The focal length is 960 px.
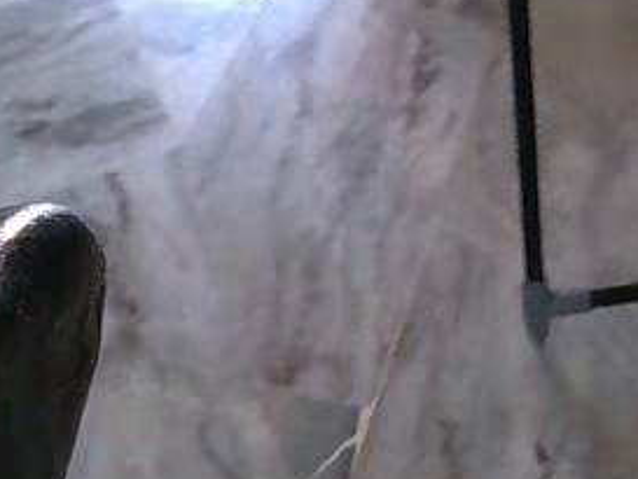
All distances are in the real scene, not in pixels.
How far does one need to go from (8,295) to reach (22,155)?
0.968 m

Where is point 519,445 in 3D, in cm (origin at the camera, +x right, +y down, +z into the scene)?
(15.9, 16.2, 74.0)

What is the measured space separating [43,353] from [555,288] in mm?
766

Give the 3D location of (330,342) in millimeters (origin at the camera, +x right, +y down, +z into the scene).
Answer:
(10, 89, 820)

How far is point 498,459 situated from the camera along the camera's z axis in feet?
2.415

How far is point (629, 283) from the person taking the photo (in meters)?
0.789

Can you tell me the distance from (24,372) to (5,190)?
3.087ft

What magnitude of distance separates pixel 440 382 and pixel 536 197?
0.582 feet

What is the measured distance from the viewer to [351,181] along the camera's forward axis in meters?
0.922

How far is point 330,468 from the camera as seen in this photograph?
29.50 inches

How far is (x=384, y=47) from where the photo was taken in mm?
1031

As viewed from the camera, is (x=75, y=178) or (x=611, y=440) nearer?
(x=611, y=440)

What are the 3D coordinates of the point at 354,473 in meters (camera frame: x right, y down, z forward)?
(0.028, 0.184, 0.745)

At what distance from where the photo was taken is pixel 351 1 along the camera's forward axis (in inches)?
42.66

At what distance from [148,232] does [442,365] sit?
317mm

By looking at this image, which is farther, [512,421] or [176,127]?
[176,127]

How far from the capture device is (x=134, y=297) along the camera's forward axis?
2.861ft

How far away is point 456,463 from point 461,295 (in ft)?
0.513

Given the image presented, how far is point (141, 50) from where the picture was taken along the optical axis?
3.536ft

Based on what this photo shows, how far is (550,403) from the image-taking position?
0.758 m
